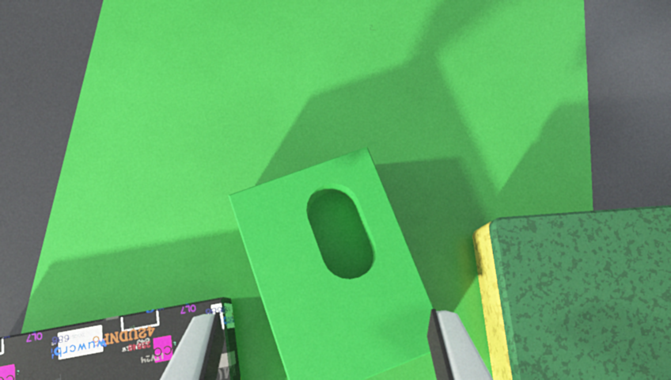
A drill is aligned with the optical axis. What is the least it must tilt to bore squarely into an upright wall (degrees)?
75
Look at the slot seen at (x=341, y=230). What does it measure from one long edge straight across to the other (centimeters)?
2
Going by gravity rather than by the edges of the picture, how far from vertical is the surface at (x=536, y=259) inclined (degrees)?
90
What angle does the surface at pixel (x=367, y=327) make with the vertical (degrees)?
90
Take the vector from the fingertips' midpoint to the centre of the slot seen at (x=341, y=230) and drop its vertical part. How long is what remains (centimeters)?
3
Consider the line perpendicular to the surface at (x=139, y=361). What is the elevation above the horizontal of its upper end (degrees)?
90
